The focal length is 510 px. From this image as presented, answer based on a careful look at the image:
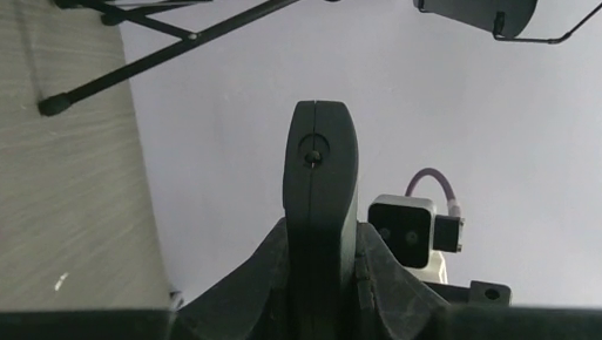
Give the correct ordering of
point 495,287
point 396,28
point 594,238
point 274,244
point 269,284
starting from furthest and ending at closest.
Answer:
point 594,238 → point 396,28 → point 495,287 → point 274,244 → point 269,284

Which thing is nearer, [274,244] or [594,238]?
[274,244]

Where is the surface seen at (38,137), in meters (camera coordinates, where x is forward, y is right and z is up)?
(0.491, -0.247, 0.030)

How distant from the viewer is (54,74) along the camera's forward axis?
1.753 feet

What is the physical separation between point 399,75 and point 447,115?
99 mm

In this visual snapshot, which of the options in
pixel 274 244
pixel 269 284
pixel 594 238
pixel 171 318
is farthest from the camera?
pixel 594 238

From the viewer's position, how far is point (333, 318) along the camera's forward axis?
0.322 ft

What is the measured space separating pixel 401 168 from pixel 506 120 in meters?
0.181

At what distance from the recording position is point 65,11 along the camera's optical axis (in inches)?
22.56

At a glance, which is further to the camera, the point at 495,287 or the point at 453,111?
the point at 453,111

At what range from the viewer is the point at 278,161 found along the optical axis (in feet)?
2.603

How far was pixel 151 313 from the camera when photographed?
3.5 centimetres

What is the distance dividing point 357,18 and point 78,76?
39.4cm

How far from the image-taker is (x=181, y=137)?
0.782m

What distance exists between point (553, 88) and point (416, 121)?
22.2 cm

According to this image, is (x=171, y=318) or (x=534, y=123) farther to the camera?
(x=534, y=123)

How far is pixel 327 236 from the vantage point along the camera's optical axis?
8.9 centimetres

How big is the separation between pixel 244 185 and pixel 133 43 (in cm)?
26.4

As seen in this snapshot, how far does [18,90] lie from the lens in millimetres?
469

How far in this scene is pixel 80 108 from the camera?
0.582 meters

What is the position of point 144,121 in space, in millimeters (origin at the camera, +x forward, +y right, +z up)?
(775, -233, 73)

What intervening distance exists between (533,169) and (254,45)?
1.582 ft

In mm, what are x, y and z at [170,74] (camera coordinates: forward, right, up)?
(765, -192, 142)
